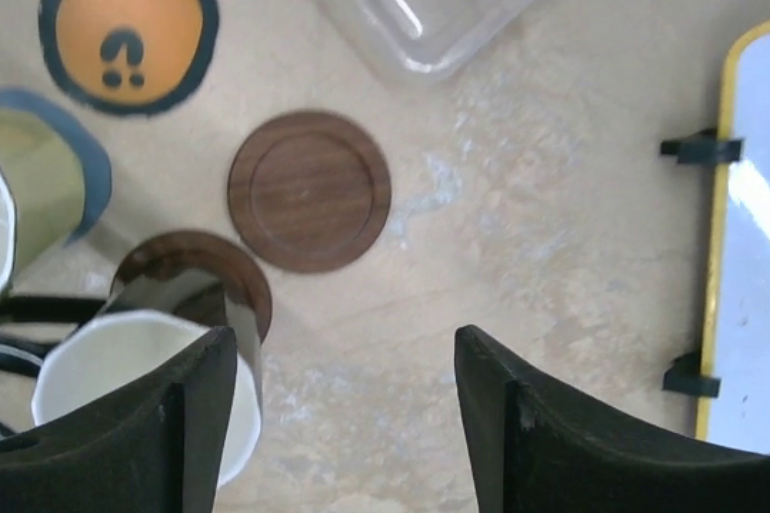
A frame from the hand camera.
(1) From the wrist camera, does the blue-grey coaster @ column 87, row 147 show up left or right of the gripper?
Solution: I'd say left.
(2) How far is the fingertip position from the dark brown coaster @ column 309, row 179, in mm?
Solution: Distance is 173 mm.
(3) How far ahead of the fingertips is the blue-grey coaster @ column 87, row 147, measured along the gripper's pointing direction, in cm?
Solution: 15 cm ahead.
